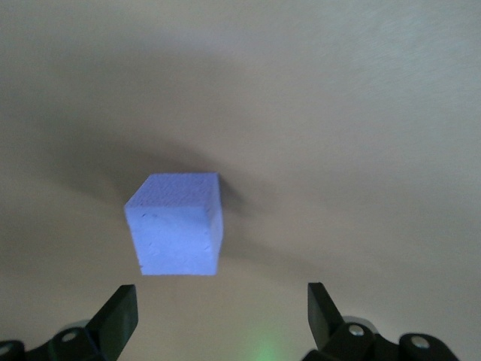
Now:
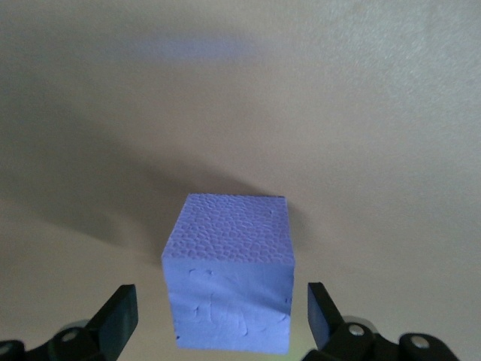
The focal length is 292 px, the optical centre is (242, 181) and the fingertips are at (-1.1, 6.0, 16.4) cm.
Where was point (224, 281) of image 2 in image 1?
[165, 221]
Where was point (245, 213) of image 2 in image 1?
[185, 183]
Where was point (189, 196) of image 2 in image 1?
[150, 175]
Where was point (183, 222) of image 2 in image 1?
[142, 189]
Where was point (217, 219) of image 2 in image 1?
[165, 186]
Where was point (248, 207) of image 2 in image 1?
[188, 179]
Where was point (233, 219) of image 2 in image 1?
[175, 186]
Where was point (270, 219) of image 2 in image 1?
[201, 184]
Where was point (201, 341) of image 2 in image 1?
[156, 269]
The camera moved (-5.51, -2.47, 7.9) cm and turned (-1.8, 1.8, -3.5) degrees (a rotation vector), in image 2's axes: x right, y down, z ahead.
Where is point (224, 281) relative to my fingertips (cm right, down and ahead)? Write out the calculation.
Same point in image 1: (165, 221)
Lens distortion: small
Without the rotation = (165, 221) rotated by (1.8, -1.8, 3.5) degrees = (153, 207)
Disparity in y = 207 − 281 = -74 px
Pixels from centre = 207 − 181 = 26 px
Depth = (focal length × move down − pixels from centre × move ahead) / disparity = (292 × (-2.47) − 26 × 7.9) / (-74) = (-721.24 − 205.4) / (-74) = -926.64 / (-74) = 12.5 cm
Right of the camera = (x − centre x) × depth / focal length = (224 − 242) × 12.5 / 292 = -0.8 cm
Down from the camera = (y − centre y) × depth / focal length = (281 − 181) × 12.5 / 292 = 4.3 cm
From the fingertips = (right, down, depth) − fingertips = (-0.8, 4.3, 12.5) − (-1.1, 6.0, 16.4) = (0.3, -1.7, -3.9) cm
Between the fingers? no
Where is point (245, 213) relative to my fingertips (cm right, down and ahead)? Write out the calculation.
Same point in image 1: (185, 183)
Lens distortion: small
Without the rotation = (185, 183) rotated by (1.8, -1.8, 3.5) degrees = (176, 170)
Disparity in x = 176 − 245 = -69 px
Pixels from centre = 176 − 242 = -66 px
Depth = (focal length × move right − pixels from centre × move ahead) / disparity = (292 × (-5.51) − (-66) × 7.9) / (-69) = (-1608.92 − (-521.4)) / (-69) = -1087.52 / (-69) = 15.8 cm
Right of the camera = (x − centre x) × depth / focal length = (245 − 242) × 15.8 / 292 = 0.2 cm
Down from the camera = (y − centre y) × depth / focal length = (213 − 181) × 15.8 / 292 = 1.7 cm
From the fingertips = (right, down, depth) − fingertips = (0.2, 1.7, 15.8) − (-1.1, 6.0, 16.4) = (1.3, -4.3, -0.6) cm
Between the fingers? no
